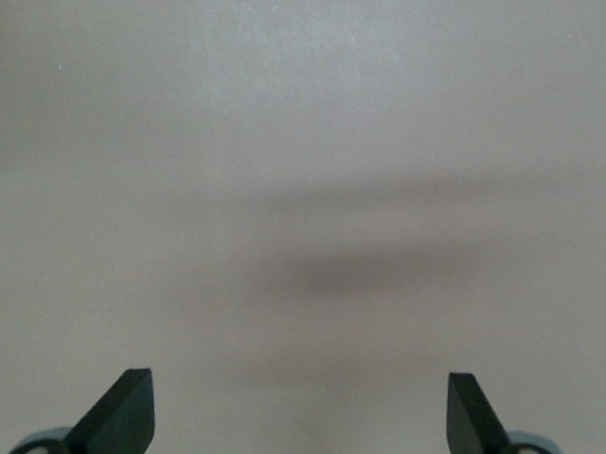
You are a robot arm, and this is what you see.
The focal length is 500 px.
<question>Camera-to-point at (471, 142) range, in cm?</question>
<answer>53.0</answer>
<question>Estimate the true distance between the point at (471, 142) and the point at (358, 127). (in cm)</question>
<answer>12.5</answer>
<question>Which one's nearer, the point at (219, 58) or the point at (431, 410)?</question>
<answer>point at (219, 58)</answer>
